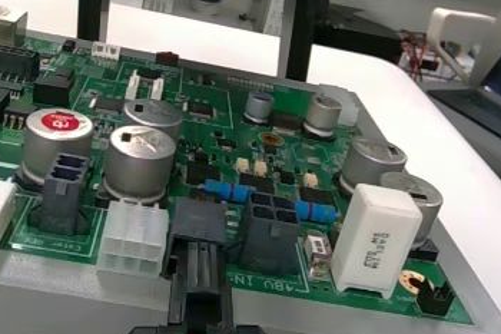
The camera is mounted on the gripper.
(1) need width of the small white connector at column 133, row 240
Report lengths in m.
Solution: 0.014 m
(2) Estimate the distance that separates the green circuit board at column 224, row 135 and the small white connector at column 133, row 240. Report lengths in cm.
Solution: 8.5 cm
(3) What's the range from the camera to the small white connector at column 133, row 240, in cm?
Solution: 12.6 cm
